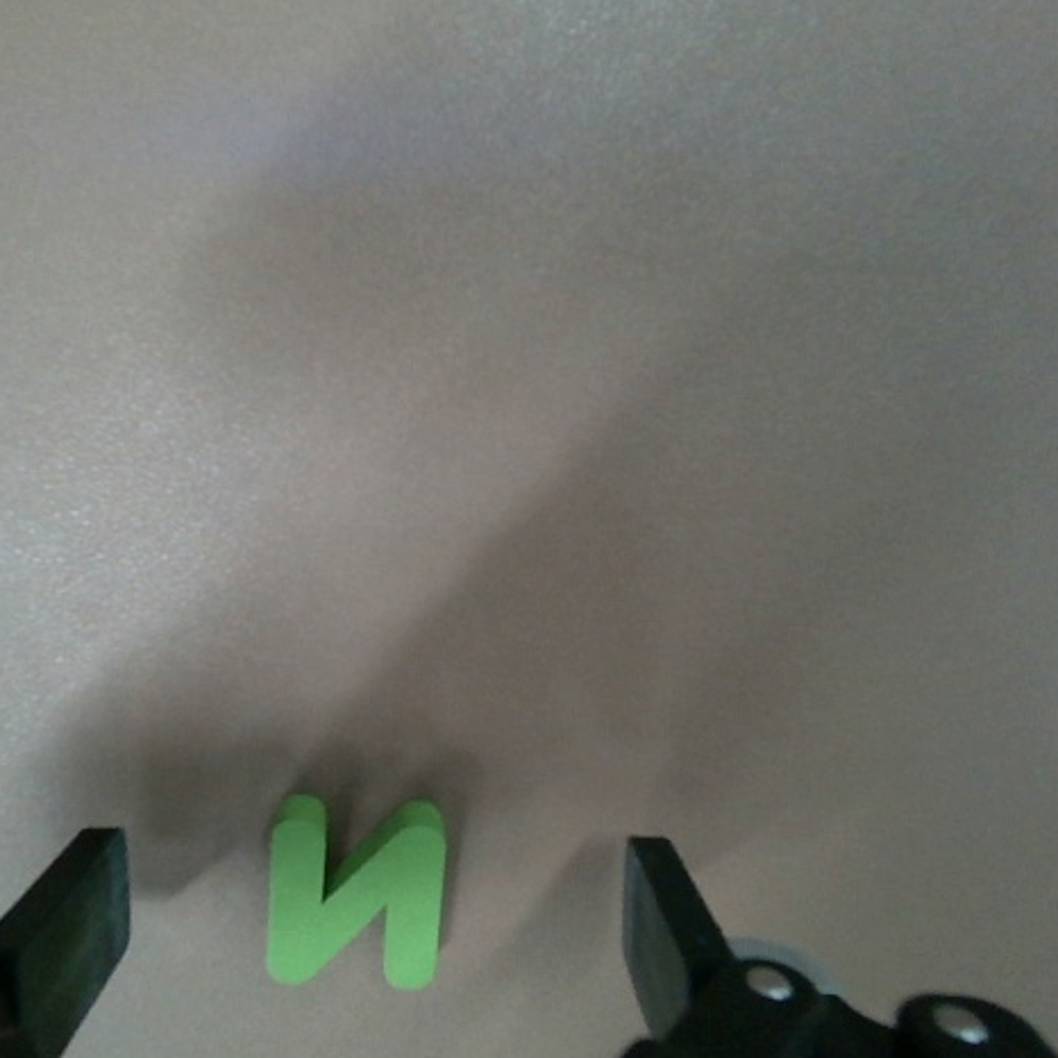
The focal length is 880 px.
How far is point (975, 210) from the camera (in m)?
0.140
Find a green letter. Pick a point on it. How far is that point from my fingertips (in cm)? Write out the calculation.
Where the fingertips would meet: at (376, 880), depth ≈ 16.4 cm
Green letter: at (391, 872), depth ≈ 15.0 cm
Ahead = object depth - fingertip depth = 15.0 - 16.4 = -1.4 cm
Right of the fingertips ≈ 0.3 cm
Down from the fingertips ≈ -0.7 cm
Straight-line distance = sqrt(ahead^2 + right^2 + down^2) = sqrt((-1.4)^2 + 0.3^2 + (-0.7)^2) = 1.6 cm
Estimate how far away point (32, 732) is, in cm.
15.0
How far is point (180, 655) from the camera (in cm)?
14.8
